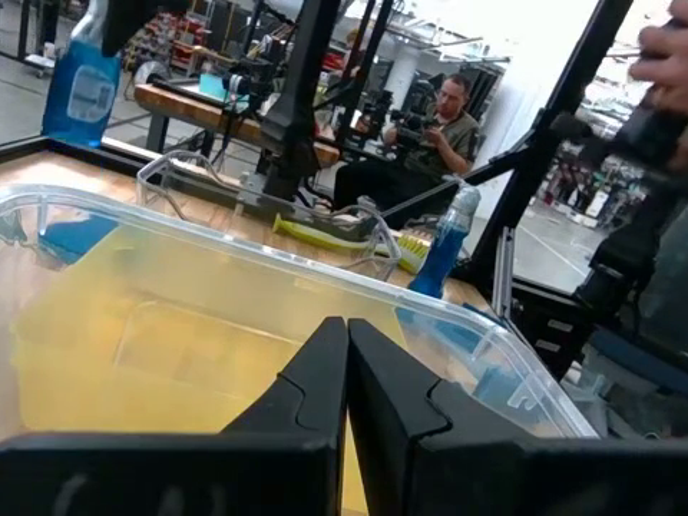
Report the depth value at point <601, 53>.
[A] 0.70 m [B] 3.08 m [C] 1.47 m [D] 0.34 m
[A]
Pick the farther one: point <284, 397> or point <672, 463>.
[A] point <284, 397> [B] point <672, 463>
[A]
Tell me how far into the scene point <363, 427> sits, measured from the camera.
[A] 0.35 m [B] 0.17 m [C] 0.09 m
[C]
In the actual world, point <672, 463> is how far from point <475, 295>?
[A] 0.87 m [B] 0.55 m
[A]
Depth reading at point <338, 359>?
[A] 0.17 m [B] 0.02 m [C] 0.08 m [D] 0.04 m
[C]
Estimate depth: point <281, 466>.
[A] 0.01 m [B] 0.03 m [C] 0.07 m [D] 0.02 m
[B]
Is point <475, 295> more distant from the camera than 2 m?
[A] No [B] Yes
[A]
